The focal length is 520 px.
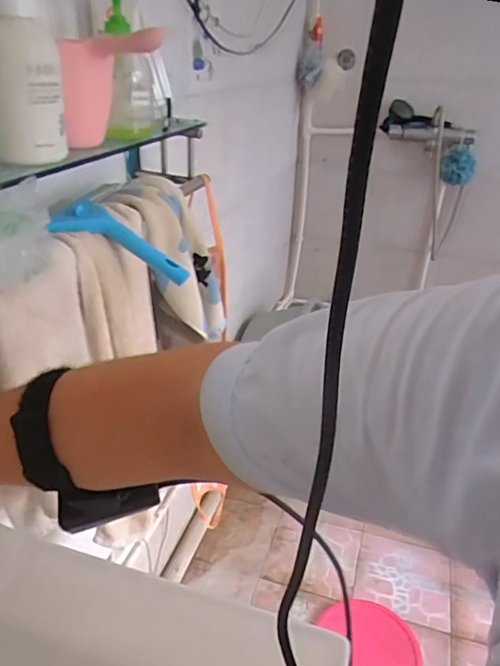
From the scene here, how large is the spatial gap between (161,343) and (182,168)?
11.46 inches

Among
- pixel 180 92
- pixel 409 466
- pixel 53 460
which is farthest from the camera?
pixel 180 92

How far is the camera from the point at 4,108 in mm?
483

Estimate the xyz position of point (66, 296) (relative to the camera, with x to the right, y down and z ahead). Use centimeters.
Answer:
(-19.1, -3.8, 54.1)

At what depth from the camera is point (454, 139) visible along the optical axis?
1704 millimetres

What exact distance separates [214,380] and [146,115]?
487mm

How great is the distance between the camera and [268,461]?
0.26 metres

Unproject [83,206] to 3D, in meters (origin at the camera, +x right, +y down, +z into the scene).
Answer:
(-0.191, -0.145, 0.596)

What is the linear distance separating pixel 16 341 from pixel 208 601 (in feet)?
0.93

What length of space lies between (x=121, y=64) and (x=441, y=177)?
1384 millimetres

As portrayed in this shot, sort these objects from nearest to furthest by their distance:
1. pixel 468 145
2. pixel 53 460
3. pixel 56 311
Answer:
pixel 53 460 → pixel 56 311 → pixel 468 145

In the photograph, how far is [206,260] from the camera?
79.8 centimetres

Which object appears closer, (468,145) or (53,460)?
(53,460)

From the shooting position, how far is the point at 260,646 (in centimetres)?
42.3

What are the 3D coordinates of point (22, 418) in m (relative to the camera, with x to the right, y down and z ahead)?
(-0.134, 0.051, 0.307)

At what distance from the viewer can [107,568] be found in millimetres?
458

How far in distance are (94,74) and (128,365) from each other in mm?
374

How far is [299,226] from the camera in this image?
6.683 feet

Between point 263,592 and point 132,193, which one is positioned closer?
point 132,193

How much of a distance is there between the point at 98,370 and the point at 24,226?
213 mm

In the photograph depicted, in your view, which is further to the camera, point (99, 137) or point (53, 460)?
point (99, 137)

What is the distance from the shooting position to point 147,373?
0.31 m

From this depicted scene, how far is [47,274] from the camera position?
506mm
